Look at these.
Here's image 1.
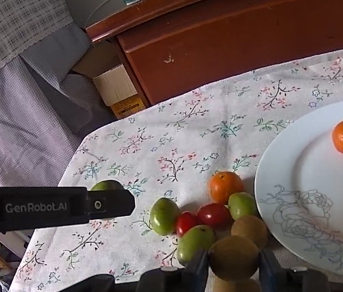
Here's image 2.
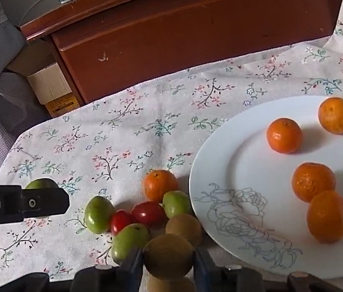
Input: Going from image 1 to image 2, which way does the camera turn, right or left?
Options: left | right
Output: right
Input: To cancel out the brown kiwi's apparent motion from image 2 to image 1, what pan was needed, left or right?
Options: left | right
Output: right
